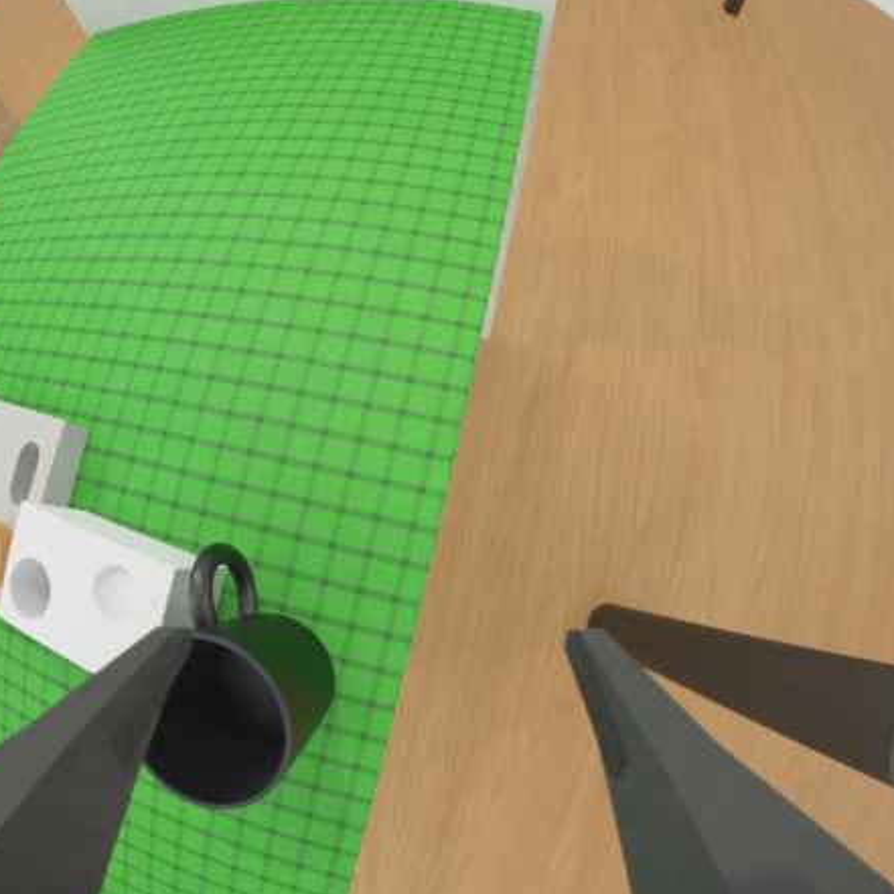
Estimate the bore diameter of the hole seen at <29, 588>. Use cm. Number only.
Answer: 3.2
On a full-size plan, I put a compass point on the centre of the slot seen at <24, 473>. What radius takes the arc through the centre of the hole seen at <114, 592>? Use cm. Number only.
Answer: 11.9
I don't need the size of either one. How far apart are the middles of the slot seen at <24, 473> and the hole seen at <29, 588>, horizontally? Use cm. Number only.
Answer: 7.8
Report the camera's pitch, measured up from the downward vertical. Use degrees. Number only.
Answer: 13
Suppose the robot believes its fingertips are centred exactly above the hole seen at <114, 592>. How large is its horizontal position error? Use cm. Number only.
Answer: 13.1
